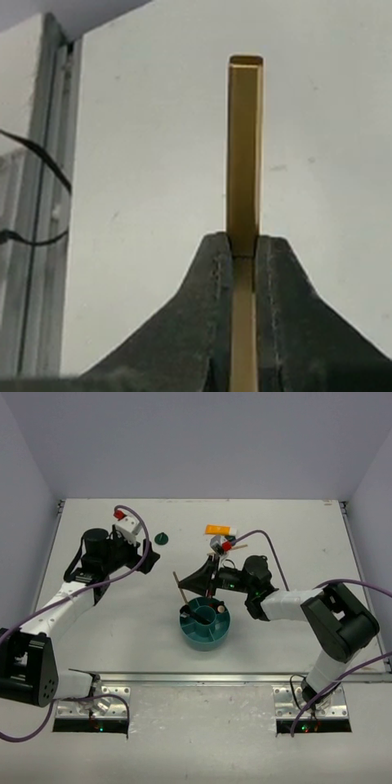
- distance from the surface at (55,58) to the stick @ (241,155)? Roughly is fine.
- Somewhere around 0.56 m.
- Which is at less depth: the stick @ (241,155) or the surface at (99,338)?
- The stick @ (241,155) is closer to the camera.
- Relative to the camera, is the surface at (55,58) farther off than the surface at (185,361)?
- Yep
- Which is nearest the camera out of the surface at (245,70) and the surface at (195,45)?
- The surface at (245,70) is closer.
